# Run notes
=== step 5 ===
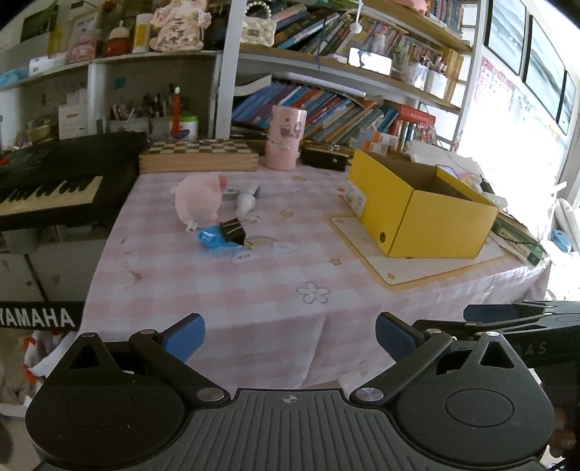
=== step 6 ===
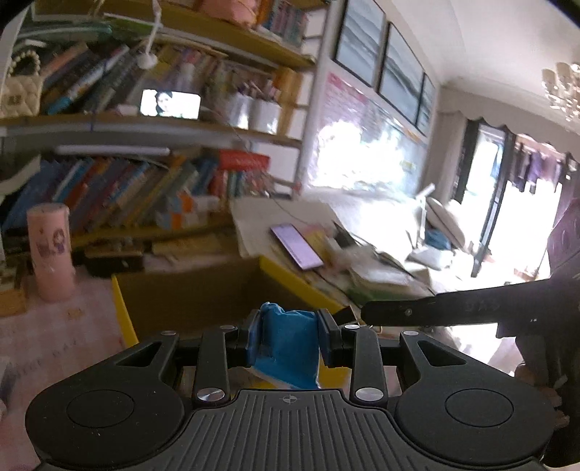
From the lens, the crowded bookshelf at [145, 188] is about 63.5 centimeters away.
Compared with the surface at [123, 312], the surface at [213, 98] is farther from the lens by 39.9 centimeters.
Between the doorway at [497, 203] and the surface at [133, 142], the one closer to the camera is the surface at [133, 142].
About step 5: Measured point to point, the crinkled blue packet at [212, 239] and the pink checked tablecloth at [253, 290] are 9.2 centimeters apart.
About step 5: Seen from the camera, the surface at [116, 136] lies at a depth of 58.7 centimeters.
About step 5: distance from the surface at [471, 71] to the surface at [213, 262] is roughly 121.8 centimeters
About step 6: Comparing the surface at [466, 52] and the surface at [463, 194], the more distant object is the surface at [463, 194].
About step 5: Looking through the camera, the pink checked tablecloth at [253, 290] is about 30.9 centimeters away.
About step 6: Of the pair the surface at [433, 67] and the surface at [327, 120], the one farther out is the surface at [433, 67].
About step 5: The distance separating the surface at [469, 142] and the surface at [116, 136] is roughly 180.1 centimeters.
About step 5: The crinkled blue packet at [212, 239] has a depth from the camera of 34.4 centimeters.
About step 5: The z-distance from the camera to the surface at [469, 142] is 133.6 centimeters.
